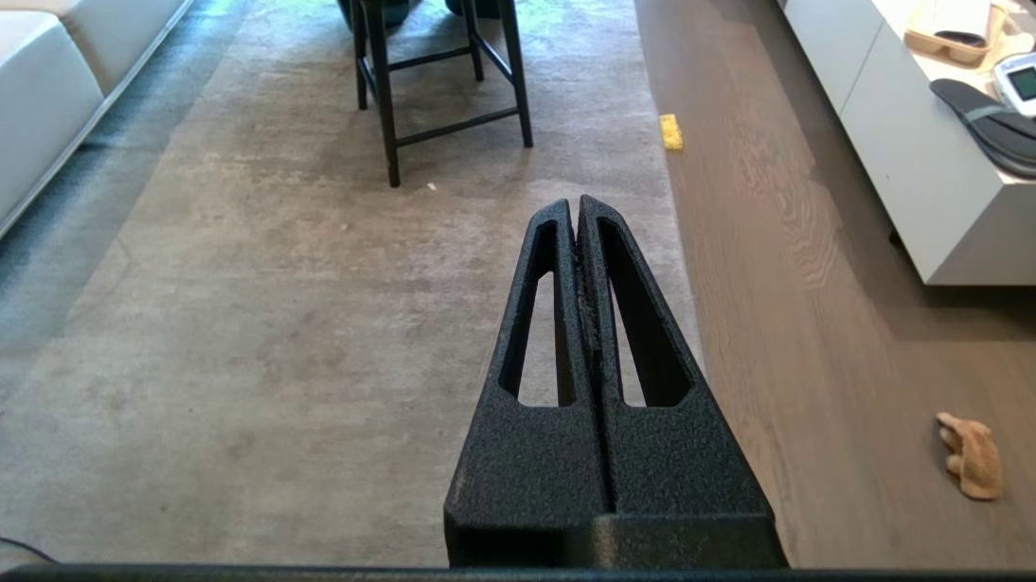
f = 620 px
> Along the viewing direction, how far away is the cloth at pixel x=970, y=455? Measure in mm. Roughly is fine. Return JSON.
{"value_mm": 1075}
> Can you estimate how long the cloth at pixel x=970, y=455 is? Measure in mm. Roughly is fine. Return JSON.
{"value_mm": 140}
